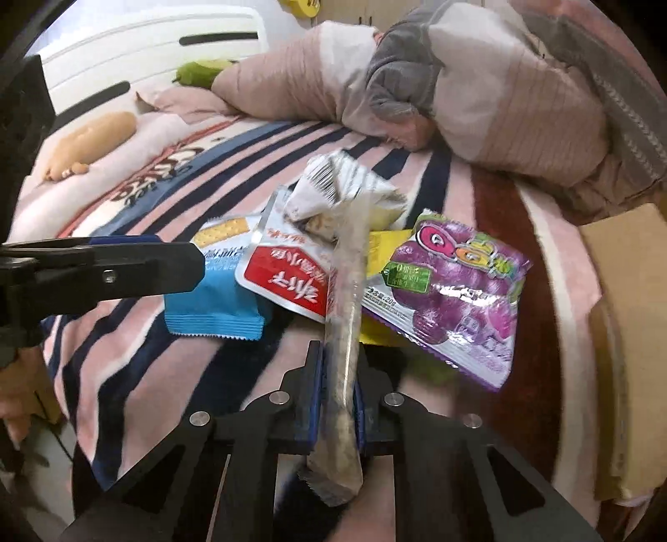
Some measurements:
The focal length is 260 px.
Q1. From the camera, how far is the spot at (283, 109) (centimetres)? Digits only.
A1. 50.8

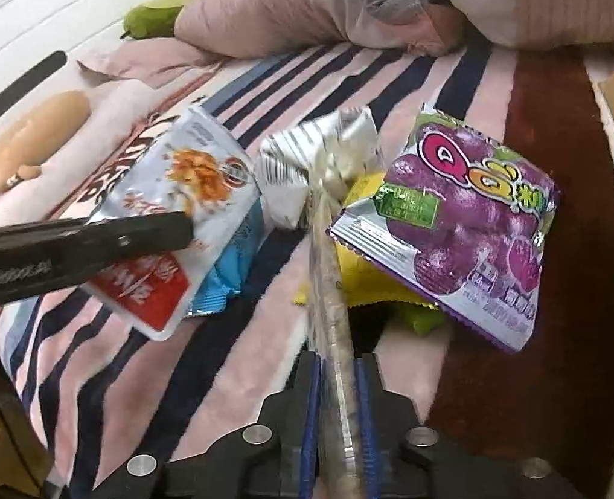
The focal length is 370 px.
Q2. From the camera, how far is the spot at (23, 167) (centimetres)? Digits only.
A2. 48.3

